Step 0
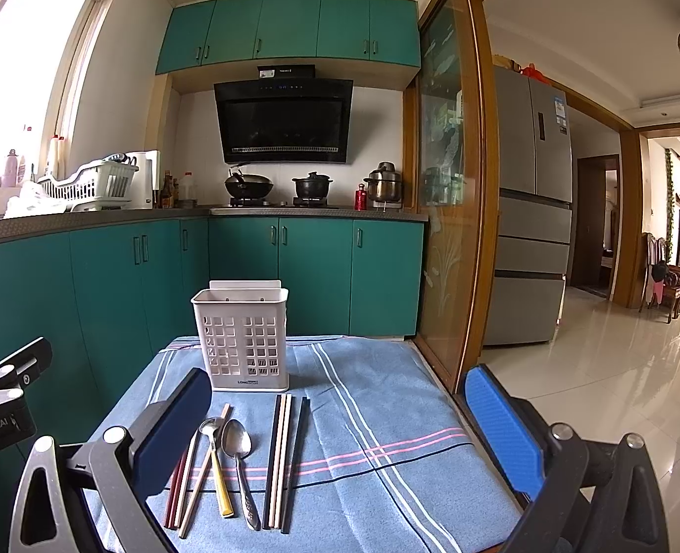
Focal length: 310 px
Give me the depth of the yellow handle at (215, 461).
about 11.3 inches
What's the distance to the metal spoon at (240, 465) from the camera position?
about 11.7 inches
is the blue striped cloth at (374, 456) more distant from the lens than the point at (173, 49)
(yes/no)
no
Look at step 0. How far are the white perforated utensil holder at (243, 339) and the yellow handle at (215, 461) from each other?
about 7.5 inches
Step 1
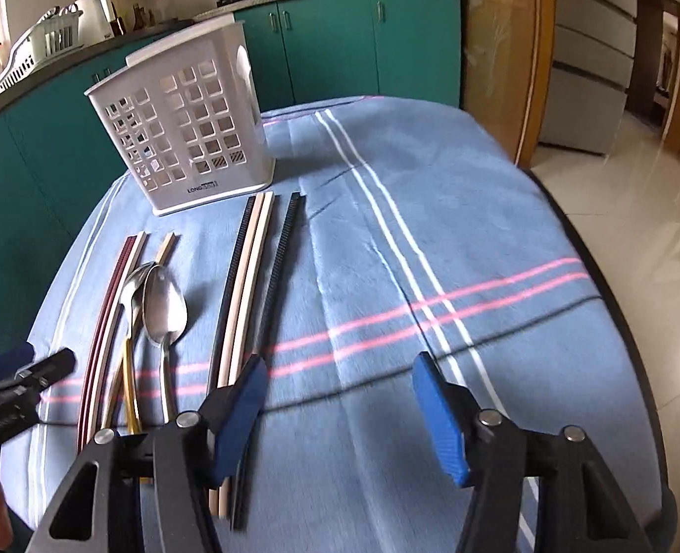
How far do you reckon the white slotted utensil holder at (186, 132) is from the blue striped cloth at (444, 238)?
about 8.9 inches
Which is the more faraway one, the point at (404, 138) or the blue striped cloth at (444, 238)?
the point at (404, 138)
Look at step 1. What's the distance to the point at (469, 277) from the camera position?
about 7.2 inches
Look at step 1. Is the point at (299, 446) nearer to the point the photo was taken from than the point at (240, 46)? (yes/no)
yes
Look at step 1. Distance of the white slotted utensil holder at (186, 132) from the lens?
about 8.4 inches
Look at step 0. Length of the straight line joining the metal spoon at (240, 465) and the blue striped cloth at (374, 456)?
about 6.4 inches
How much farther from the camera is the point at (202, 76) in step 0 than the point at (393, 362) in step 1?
59.4 inches
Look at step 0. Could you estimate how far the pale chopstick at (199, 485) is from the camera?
about 9.9 inches
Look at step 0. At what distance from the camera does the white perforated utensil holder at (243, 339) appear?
about 17.2 inches
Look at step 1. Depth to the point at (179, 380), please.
about 6.2 inches
